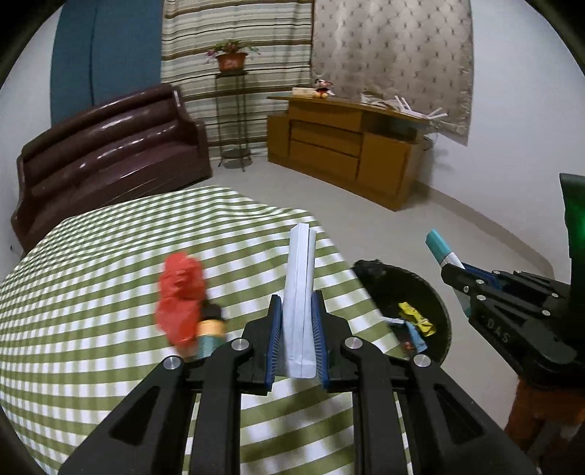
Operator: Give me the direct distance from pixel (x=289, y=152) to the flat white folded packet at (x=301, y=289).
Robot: Around 1.940 m.
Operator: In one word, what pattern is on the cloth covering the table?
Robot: Striped
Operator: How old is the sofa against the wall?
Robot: I can't tell the sofa's age from a photo.
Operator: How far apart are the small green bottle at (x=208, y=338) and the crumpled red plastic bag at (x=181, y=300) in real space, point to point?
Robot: Close to 0.041 m.
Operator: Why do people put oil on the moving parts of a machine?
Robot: Oil reduces friction, so the parts move smoothly and wear out more slowly.
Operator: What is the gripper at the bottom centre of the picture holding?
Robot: A slim, flat white object
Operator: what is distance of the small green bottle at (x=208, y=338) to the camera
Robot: About 0.152 m.
